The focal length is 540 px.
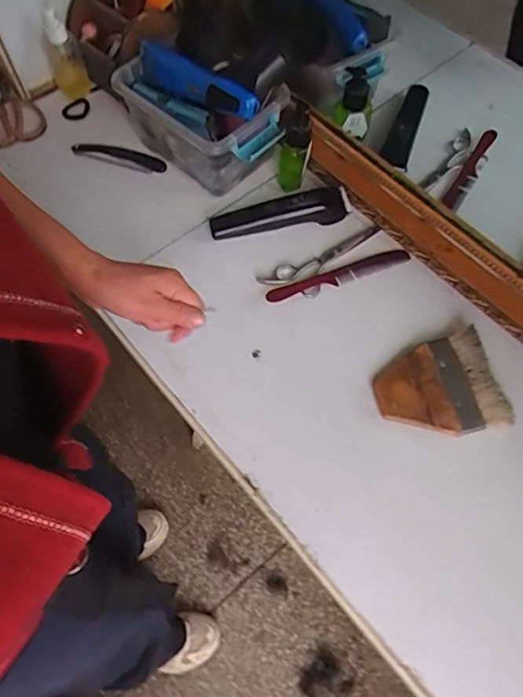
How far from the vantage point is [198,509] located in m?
1.246

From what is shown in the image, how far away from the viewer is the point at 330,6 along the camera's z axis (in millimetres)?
706

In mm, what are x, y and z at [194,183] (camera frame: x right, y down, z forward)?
(-89, -219, 720)

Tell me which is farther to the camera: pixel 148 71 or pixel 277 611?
pixel 277 611

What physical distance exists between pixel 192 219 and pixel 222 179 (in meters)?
0.063

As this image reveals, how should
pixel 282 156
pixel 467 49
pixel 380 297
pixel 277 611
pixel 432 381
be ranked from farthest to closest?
pixel 277 611
pixel 467 49
pixel 282 156
pixel 380 297
pixel 432 381

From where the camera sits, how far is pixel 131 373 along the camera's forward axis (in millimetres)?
1348

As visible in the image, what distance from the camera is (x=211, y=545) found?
121.4 centimetres

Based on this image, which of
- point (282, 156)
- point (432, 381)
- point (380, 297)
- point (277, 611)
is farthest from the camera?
point (277, 611)

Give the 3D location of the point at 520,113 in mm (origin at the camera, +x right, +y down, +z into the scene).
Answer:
(367, -334, 771)

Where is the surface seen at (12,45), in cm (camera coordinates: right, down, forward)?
(-34.9, -42.5, 76.2)

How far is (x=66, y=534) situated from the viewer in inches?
9.98

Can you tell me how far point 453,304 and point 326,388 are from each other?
0.188m

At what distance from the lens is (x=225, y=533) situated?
122.3cm

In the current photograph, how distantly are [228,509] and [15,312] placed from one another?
1054 millimetres

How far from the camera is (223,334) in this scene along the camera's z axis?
61.5 centimetres

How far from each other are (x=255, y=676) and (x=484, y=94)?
113.1 cm

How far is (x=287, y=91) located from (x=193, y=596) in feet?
3.250

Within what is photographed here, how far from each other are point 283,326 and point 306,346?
0.037m

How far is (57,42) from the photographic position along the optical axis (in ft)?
2.419

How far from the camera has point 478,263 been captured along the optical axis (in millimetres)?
599

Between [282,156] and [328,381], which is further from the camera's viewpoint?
[282,156]
